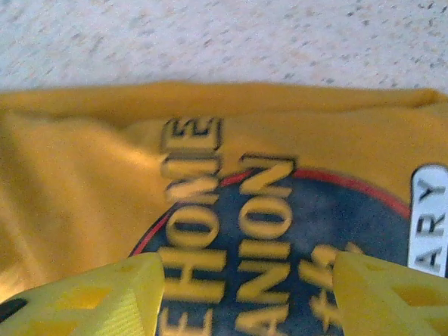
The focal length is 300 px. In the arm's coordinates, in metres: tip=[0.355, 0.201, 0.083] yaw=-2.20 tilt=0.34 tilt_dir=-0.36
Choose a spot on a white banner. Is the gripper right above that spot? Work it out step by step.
White banner: at (431, 215)
Where the gripper would land: (255, 224)
Gap right in the picture ≈ 0.074 m
Gap up in the picture ≈ 0.005 m
Picture right, in the arm's axes = (cos(yaw), sin(yaw)) = (cos(-2.20), sin(-2.20)) = (-0.589, -0.808)
Picture up, in the arm's axes = (-sin(yaw), cos(yaw)) = (0.808, -0.589)
Move = gap right * picture right + gap up * picture up = 0.074 * (-0.589, -0.808) + 0.005 * (0.808, -0.589) = (-0.040, -0.063) m
Target = tip + move = (0.355, 0.201) + (-0.040, -0.063) = (0.315, 0.138) m
Length of the move = sqrt((-0.040)^2 + (-0.063)^2) = 0.075 m
Lined up (within 0.02 m)? 0.075 >= 0.02, so no
